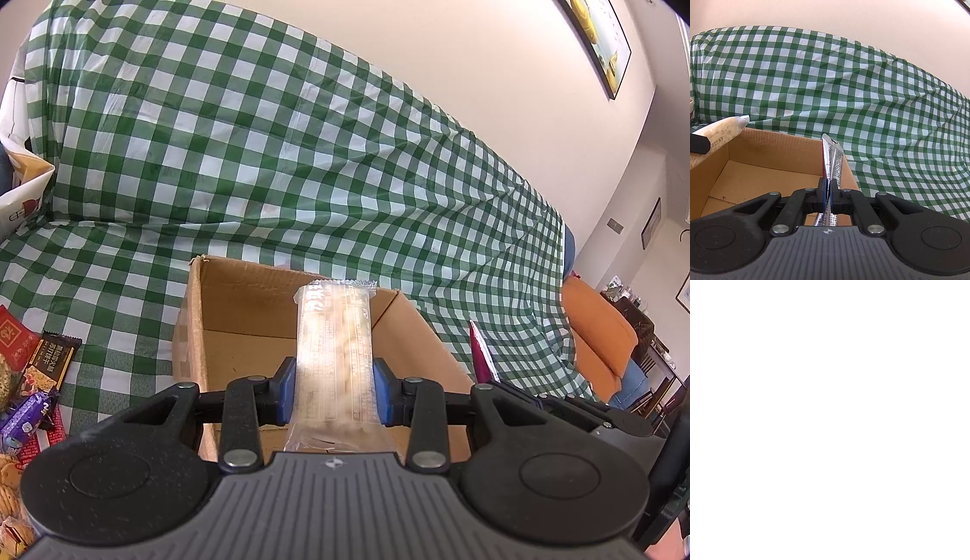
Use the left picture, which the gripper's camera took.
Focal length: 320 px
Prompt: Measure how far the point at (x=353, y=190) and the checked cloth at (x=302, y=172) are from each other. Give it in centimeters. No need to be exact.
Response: ~11 centimeters

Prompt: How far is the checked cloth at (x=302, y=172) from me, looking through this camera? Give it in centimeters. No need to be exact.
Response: The depth is 53 centimeters.

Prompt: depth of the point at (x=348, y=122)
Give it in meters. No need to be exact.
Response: It's 0.54 meters away.

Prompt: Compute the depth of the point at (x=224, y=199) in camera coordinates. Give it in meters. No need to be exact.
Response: Somewhere near 0.48 meters.

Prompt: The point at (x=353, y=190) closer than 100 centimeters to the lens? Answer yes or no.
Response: Yes

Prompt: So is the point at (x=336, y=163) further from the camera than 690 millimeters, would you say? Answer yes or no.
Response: No

